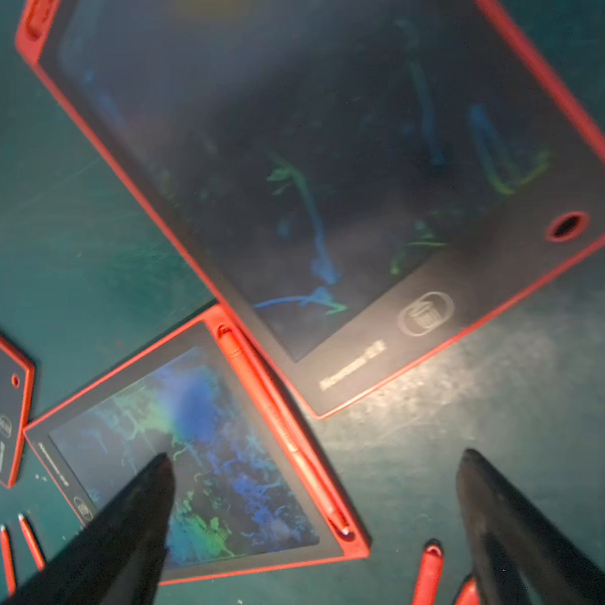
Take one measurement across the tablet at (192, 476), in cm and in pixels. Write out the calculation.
Physical size ≈ 14.7 cm
Opposite edges: (120, 365), (254, 571)
Size in pixels = √((254 − 120)² + (571 − 365)²) = 246 px
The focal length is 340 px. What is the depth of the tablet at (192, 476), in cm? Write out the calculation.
Distance from the camera = focal length × physical size ÷ size in pixels = 340 × 14.7 ÷ 246 = 20.3 cm
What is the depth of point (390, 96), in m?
0.12
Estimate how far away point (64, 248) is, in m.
0.19
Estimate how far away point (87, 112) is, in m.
0.16
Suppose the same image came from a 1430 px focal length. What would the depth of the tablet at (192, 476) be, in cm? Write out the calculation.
Distance from the camera = focal length × physical size ÷ size in pixels = 1430 × 14.7 ÷ 246 = 85.5 cm
